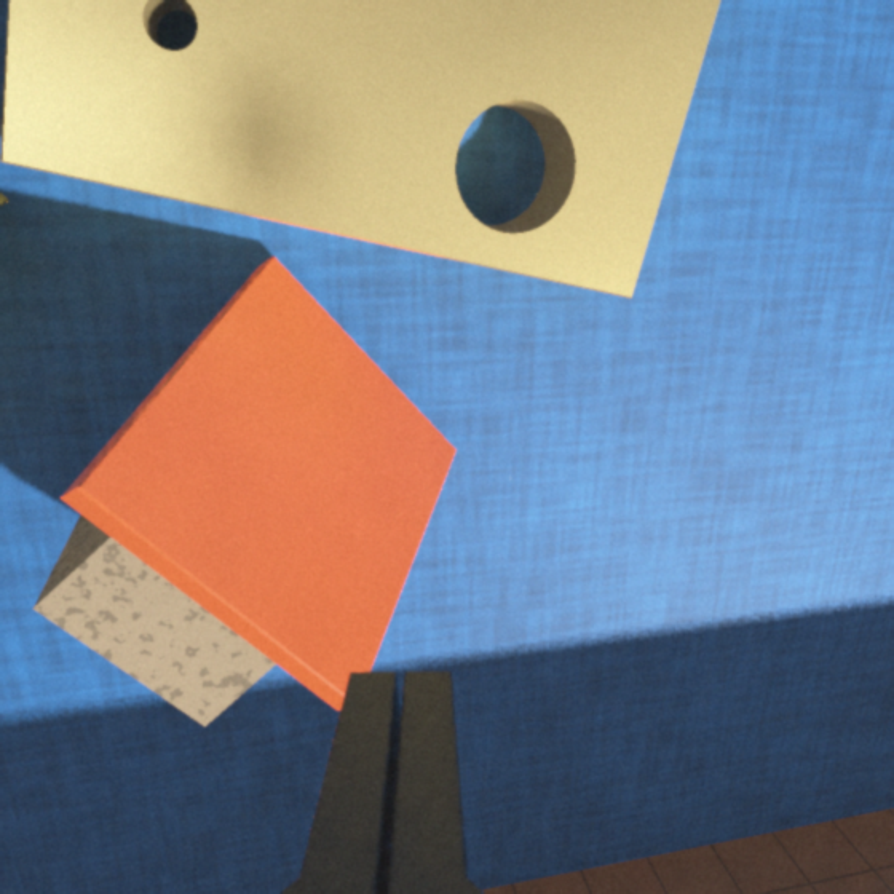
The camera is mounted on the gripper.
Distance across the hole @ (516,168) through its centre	32 millimetres
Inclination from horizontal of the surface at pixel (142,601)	0 deg
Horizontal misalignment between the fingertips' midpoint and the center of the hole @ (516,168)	89 millimetres
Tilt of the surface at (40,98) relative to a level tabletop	0 deg
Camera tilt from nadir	24 deg
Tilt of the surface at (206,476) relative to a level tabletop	53 deg
